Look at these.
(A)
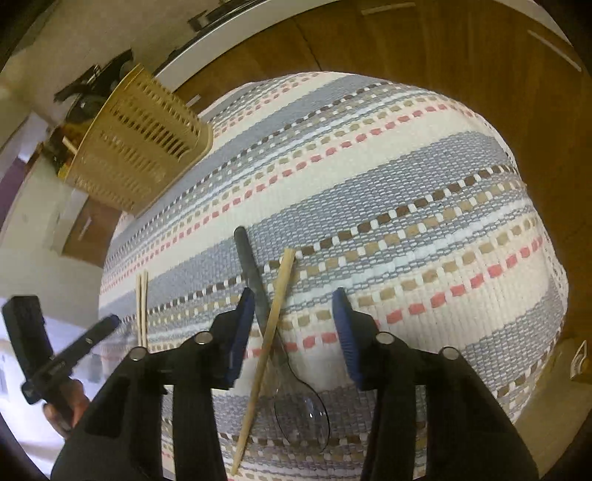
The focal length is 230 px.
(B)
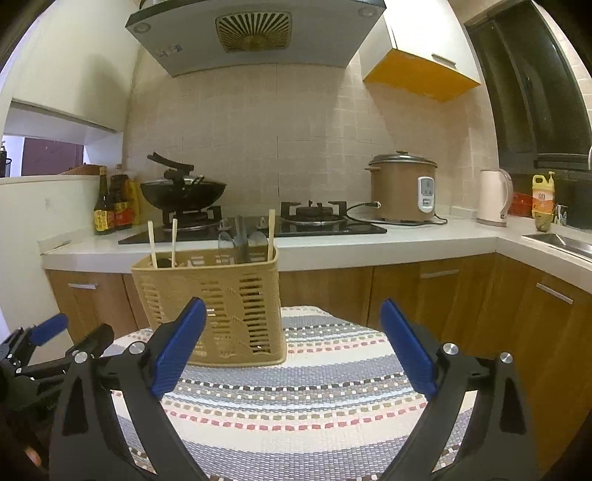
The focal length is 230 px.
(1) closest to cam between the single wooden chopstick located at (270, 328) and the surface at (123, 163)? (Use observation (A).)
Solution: the single wooden chopstick located at (270, 328)
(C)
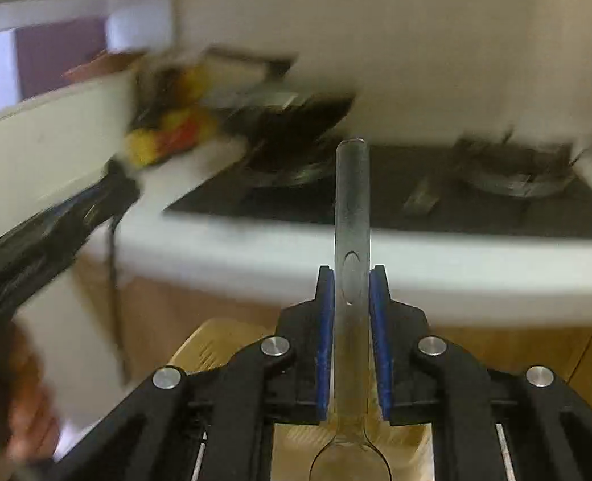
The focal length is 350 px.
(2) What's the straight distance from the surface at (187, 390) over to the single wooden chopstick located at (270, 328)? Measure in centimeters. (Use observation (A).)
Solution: ~8.4 centimeters
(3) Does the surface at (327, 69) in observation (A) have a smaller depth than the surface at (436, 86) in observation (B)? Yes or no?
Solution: yes
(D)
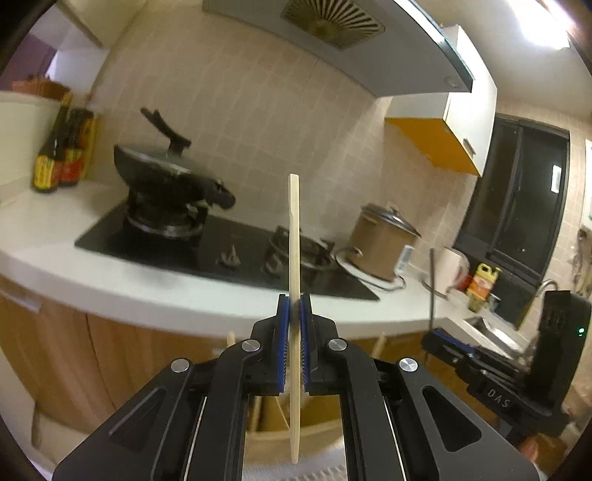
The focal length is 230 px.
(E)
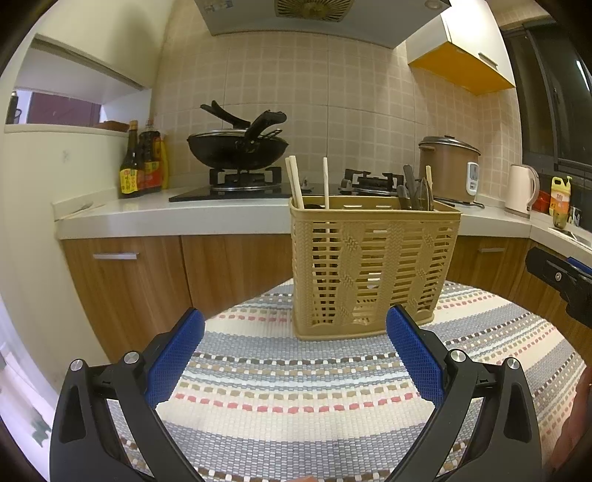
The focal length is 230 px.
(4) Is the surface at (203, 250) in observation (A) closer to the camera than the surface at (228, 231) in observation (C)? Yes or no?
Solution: yes
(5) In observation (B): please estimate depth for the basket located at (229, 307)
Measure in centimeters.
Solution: ~24.0 centimeters
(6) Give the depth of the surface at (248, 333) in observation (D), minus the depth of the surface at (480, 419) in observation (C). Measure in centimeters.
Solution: 28.3 centimeters
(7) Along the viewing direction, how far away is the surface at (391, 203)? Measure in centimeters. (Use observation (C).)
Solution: ~50.3 centimeters
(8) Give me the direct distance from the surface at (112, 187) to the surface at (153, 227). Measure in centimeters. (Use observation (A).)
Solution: ~9.0 centimeters
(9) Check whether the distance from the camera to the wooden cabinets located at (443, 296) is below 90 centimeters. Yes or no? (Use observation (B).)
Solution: yes
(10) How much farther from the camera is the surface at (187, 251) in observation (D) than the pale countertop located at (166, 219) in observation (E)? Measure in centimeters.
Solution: 5.7 centimeters
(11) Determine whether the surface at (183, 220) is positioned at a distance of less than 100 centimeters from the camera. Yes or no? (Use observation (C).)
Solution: yes
